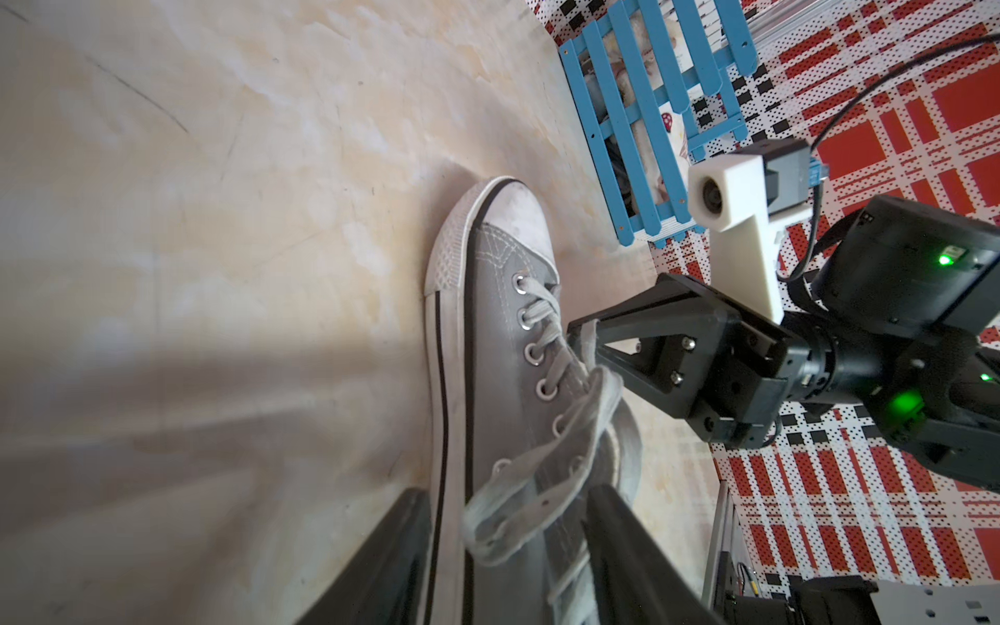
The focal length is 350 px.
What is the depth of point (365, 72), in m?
0.179
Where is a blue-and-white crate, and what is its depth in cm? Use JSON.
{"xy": [664, 220], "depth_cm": 47.7}
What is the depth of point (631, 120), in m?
0.486
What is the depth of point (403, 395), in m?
0.145
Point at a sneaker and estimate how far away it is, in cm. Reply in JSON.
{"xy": [536, 435], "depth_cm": 13.6}
